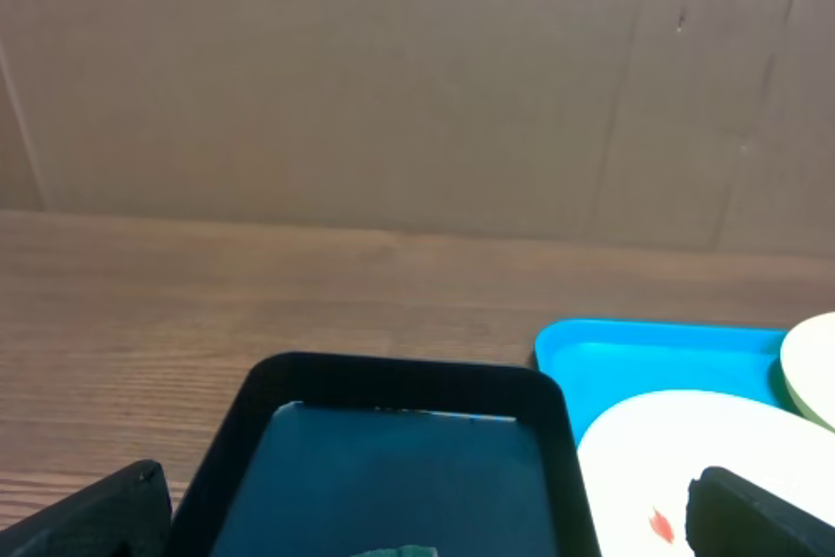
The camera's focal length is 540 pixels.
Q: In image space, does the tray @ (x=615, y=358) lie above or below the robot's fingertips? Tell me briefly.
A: The tray @ (x=615, y=358) appears above the robot's fingertips in the shot.
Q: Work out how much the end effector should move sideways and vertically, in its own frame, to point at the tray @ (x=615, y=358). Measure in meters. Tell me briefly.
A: Move 0.142 meters to the right and 0.151 meters down.
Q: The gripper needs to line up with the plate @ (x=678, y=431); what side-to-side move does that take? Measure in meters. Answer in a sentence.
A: In the left-right direction, the plate @ (x=678, y=431) is displaced from the claw by 0.152 meters to the right.
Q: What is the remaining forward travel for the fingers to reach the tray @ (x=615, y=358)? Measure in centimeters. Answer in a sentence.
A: Moving straight along its axis, the tool tip reaches the level of the tray @ (x=615, y=358) after 28.2 centimeters.
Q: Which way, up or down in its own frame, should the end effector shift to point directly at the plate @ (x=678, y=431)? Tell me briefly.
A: Shift down.
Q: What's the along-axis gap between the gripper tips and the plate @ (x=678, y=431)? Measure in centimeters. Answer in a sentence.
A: Along the tool axis, the plate @ (x=678, y=431) sits beyond the tool tip by 18.8 centimeters.
